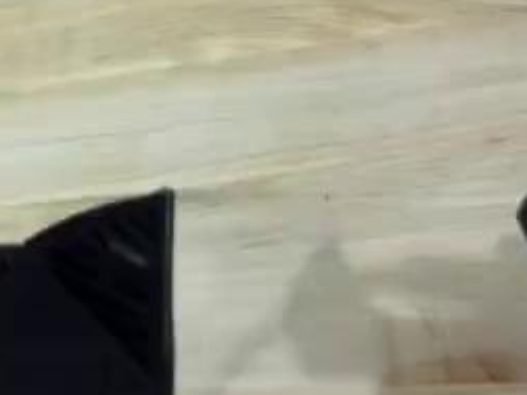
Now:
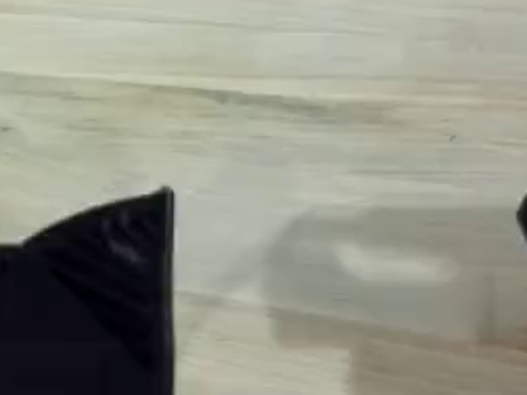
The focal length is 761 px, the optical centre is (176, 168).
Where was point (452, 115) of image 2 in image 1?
[323, 177]
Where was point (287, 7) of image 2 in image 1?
[162, 108]
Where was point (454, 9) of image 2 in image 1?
[306, 82]
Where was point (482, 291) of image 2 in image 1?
[381, 335]
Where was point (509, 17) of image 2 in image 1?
[353, 81]
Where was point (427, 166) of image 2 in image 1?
[310, 228]
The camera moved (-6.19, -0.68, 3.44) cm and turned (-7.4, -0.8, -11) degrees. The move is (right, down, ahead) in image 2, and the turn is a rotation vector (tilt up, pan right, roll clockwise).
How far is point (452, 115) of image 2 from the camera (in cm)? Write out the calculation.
In image 1: (323, 177)
Lens distortion: small
Corrected for the turn = (323, 177) rotated by (7.4, 0.8, 11) degrees = (340, 108)
Shift in x = 340 - 452 = -112 px
Pixels from centre = 340 - 176 = 164 px
Depth = (focal length × move right - pixels from centre × move ahead) / shift = (761 × (-6.19) - 164 × 3.44) / (-112) = (-4710.59 - 564.16) / (-112) = -5274.75 / (-112) = 47.1 cm
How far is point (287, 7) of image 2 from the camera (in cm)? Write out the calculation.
In image 1: (162, 108)
Lens distortion: small
Corrected for the turn = (162, 108) rotated by (7.4, 0.8, 11) degrees = (194, 8)
Shift in x = 194 - 287 = -93 px
Pixels from centre = 194 - 176 = 18 px
Depth = (focal length × move right - pixels from centre × move ahead) / shift = (761 × (-6.19) - 18 × 3.44) / (-93) = (-4710.59 - 61.92) / (-93) = -4772.51 / (-93) = 51.3 cm
